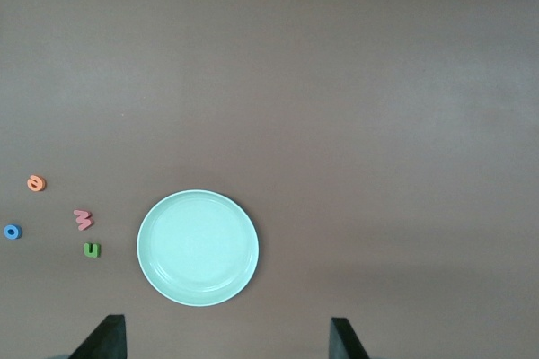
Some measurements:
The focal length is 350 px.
how far is the blue plate seen at x=198, y=244 in front of gripper along the direction its pointing
(in millimetres) Tell me briefly.
About 418 millimeters.

To grab the blue plate seen at x=198, y=244, do I steer left or right? Answer in a sentence.
For the blue plate seen at x=198, y=244, it's left.

